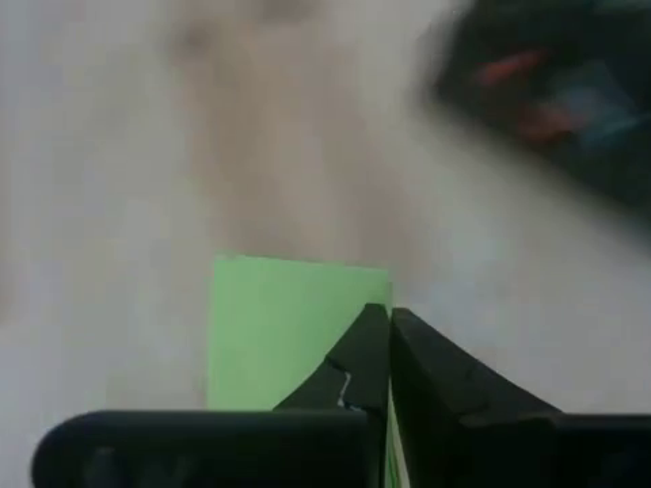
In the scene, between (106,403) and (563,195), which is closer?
(106,403)

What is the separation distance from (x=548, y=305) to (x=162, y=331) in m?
0.152

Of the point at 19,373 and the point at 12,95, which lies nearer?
the point at 19,373

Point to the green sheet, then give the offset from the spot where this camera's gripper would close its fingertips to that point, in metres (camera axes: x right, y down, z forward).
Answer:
(277, 326), offset (-0.029, 0.004, 0.014)

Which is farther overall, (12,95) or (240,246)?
(12,95)

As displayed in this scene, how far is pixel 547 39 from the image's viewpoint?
0.182 m

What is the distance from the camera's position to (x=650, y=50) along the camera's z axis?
16.8cm

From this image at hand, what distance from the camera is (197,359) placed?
0.167 meters

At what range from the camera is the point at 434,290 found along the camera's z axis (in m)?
0.174

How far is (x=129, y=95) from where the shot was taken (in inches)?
8.19

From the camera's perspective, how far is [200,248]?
182 millimetres

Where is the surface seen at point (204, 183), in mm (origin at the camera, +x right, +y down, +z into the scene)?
(-52, -26, 192)

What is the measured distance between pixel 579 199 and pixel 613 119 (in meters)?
0.035

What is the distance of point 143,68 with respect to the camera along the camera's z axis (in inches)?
8.40

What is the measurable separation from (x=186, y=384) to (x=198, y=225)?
63 mm

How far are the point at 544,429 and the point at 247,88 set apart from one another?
20.1cm

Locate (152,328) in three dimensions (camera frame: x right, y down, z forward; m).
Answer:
(-0.066, 0.033, 0.172)

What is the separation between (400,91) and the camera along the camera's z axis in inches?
8.10
